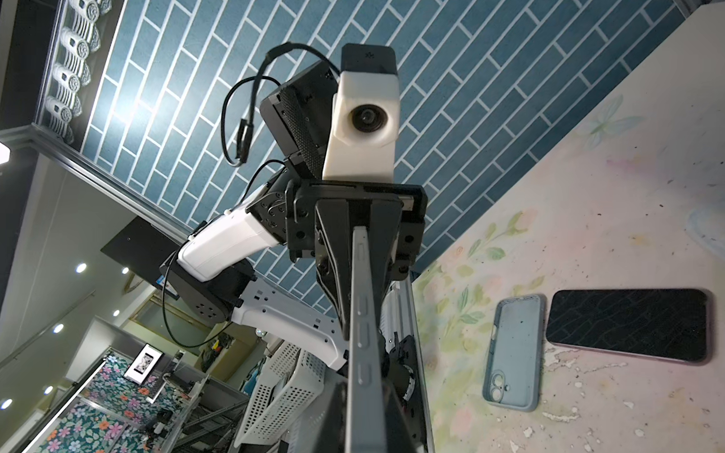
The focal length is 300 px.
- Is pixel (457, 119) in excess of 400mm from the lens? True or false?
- True
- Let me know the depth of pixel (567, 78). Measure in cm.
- 60.9cm
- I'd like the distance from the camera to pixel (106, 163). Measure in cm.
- 73.8cm
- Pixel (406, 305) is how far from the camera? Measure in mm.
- 736mm
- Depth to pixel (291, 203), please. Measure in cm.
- 20.0cm
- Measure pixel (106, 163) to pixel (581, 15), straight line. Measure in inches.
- 42.2in
